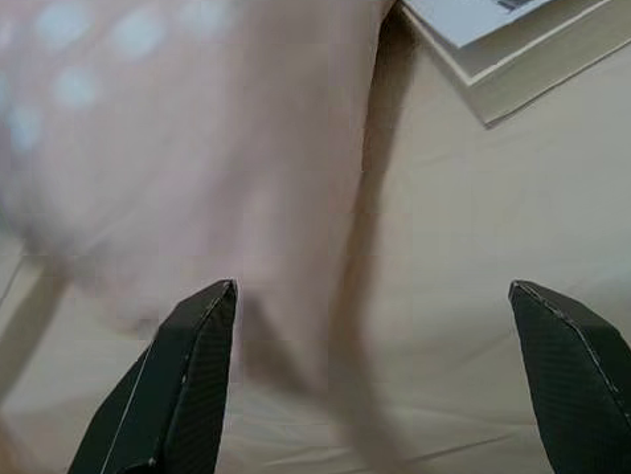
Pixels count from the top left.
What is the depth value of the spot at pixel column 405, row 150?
18.5 cm
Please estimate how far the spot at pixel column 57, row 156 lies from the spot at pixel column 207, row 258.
5.1 cm
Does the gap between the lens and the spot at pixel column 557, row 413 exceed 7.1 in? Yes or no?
no
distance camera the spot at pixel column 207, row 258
13.8 cm
